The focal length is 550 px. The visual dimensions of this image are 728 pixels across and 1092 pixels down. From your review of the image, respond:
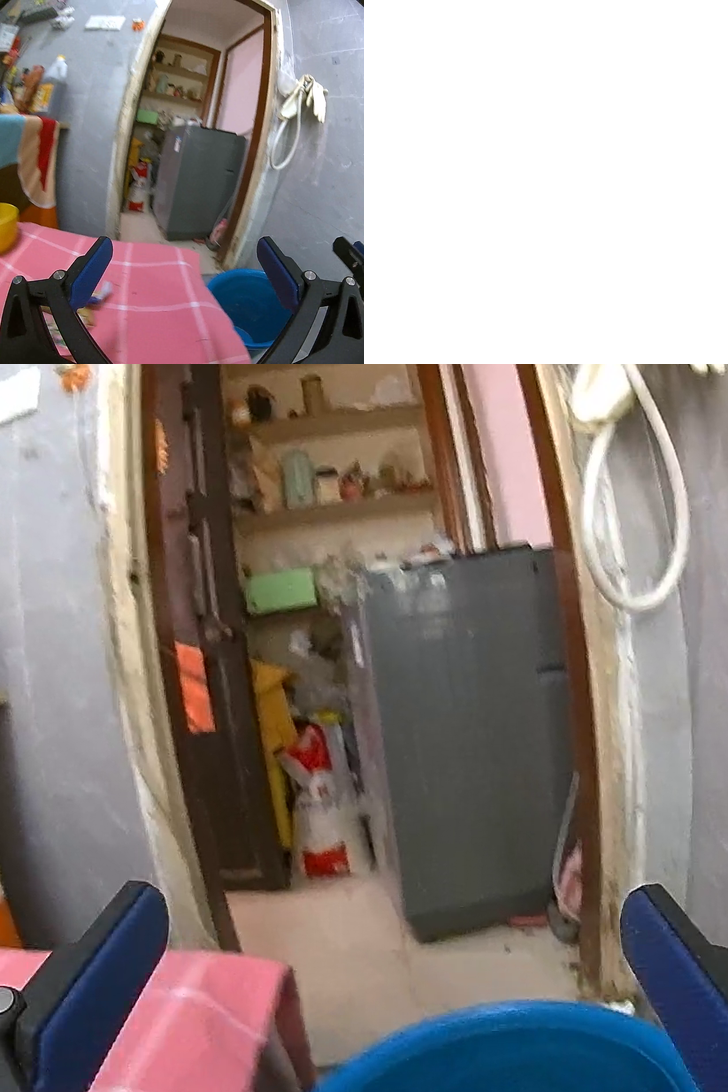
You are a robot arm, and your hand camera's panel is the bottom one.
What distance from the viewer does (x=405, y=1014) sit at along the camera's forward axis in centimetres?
96.7

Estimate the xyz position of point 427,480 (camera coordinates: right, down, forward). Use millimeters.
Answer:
(239, -955, 1935)

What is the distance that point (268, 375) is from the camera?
6.144 feet

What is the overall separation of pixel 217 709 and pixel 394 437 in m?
1.29

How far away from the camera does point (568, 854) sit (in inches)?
45.53

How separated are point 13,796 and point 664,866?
3.503 ft

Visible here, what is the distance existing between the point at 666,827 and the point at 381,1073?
64.6 cm

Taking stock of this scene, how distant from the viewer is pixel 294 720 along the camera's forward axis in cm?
175.2

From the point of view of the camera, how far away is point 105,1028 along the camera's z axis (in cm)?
7.7

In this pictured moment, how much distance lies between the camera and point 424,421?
1.87 m

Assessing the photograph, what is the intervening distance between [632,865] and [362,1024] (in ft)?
1.95

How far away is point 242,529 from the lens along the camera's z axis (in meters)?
1.94

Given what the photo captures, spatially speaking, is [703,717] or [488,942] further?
[488,942]

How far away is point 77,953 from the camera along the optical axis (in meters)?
0.08

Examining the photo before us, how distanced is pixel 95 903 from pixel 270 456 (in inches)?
68.65

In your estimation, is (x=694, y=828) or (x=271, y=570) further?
(x=271, y=570)

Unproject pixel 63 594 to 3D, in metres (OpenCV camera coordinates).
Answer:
(-0.447, -0.197, 0.703)

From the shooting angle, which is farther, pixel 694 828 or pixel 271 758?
pixel 271 758

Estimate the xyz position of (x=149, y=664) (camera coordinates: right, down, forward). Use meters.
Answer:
(-0.314, -0.093, 0.751)

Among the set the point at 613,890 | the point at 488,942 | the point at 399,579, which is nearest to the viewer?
the point at 613,890

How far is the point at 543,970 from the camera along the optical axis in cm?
101.4

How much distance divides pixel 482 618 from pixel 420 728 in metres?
0.27

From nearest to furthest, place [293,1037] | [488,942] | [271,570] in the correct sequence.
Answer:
[293,1037] → [488,942] → [271,570]
